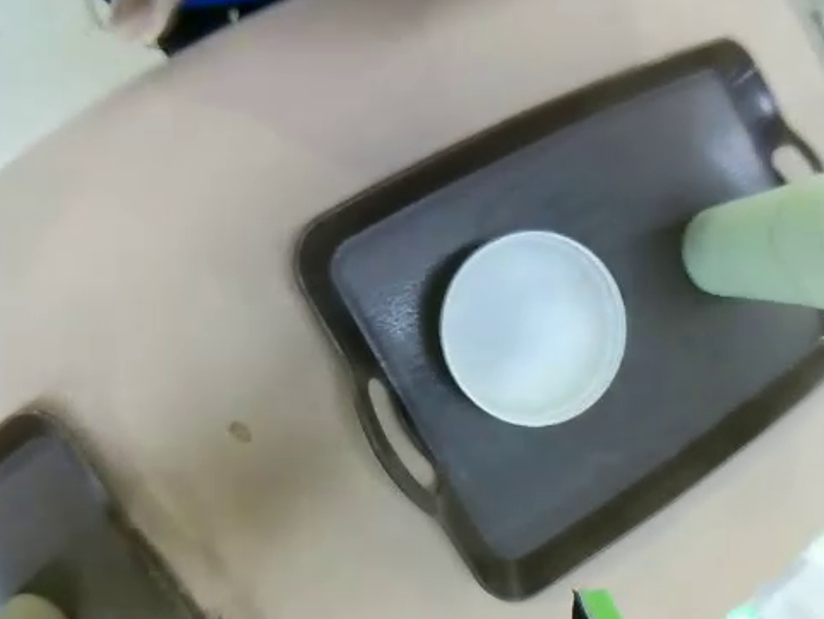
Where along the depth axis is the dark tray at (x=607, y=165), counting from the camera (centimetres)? 41.1 cm.
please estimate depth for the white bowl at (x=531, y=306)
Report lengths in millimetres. 390 mm.
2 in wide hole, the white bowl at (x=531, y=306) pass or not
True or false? False.
